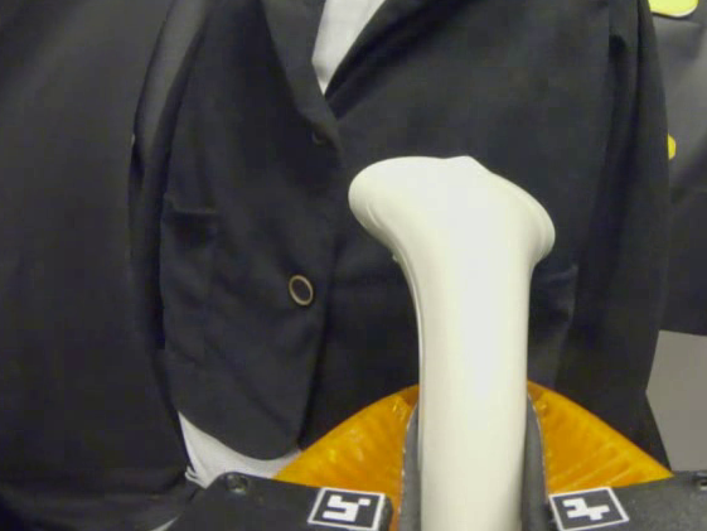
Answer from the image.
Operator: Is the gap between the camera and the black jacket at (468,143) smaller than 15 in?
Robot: Yes.
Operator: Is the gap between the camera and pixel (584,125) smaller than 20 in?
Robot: Yes.
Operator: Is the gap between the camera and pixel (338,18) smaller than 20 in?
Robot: Yes.
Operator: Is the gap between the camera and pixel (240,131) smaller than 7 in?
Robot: No.
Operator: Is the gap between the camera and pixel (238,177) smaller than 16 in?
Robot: Yes.
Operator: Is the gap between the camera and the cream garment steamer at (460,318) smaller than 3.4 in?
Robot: No.
